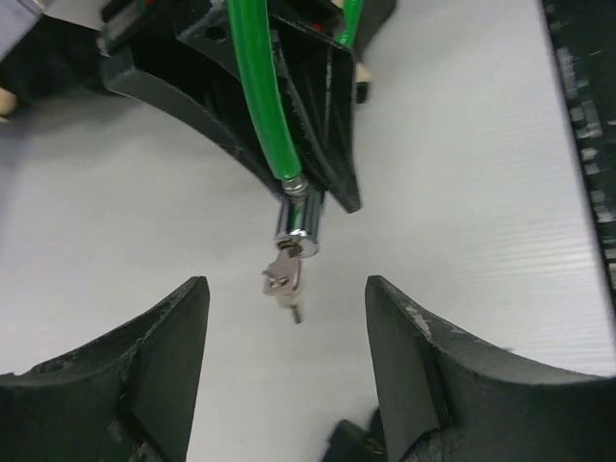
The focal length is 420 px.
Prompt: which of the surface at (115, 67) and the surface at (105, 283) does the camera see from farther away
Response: The surface at (105, 283).

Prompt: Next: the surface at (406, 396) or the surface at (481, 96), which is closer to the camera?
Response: The surface at (406, 396).

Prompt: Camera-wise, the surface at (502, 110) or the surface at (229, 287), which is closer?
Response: The surface at (502, 110).

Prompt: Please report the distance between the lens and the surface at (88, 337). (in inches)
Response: 17.7 inches.

